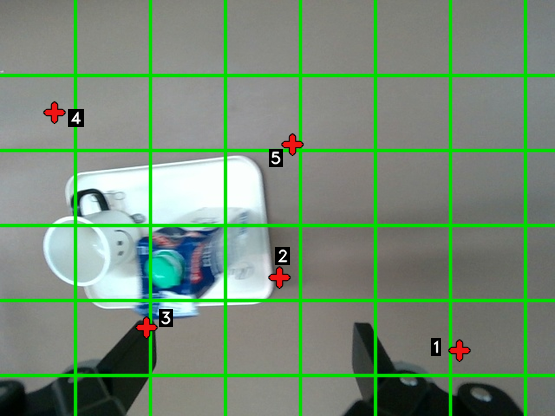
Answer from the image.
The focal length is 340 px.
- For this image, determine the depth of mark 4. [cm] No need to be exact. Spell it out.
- Fifty-one centimetres.
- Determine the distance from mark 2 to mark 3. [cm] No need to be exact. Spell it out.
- Thirty-seven centimetres.
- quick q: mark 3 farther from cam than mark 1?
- No.
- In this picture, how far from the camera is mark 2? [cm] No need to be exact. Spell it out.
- Fifty centimetres.
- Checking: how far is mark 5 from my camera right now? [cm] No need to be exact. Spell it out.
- Forty-seven centimetres.
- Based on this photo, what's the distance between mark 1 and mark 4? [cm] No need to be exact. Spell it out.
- Seventy centimetres.
